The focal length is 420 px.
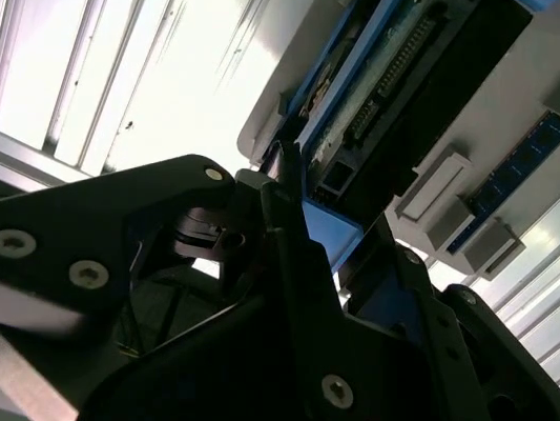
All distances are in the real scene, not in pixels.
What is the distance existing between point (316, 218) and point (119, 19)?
198 mm

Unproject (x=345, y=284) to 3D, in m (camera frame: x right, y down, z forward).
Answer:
(0.021, 0.024, 0.134)

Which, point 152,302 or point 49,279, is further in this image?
point 152,302

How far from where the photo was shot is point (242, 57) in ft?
0.821

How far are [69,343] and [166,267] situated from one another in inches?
1.58

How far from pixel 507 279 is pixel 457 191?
0.336 feet

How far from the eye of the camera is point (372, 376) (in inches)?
3.04

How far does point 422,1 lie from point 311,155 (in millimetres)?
52

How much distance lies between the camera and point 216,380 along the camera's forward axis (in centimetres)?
6.6

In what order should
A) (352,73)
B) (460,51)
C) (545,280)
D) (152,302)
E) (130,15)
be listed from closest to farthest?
(460,51), (352,73), (130,15), (545,280), (152,302)

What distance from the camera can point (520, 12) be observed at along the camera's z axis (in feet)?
0.298

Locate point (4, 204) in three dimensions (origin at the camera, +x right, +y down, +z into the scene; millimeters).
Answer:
(-46, -1, 71)

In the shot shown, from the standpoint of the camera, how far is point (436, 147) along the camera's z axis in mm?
264

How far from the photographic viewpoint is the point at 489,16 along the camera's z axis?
9.2 centimetres

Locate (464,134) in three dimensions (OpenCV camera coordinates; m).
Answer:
(0.117, -0.048, 0.259)

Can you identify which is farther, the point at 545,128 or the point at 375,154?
the point at 545,128

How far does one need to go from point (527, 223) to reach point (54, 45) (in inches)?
13.16

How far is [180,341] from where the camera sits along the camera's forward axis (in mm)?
70

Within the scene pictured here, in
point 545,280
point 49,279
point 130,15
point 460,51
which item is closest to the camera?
point 49,279

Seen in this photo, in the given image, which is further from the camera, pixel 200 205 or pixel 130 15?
pixel 130 15

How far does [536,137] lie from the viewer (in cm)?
25.0

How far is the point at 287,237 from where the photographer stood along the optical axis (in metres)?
0.094
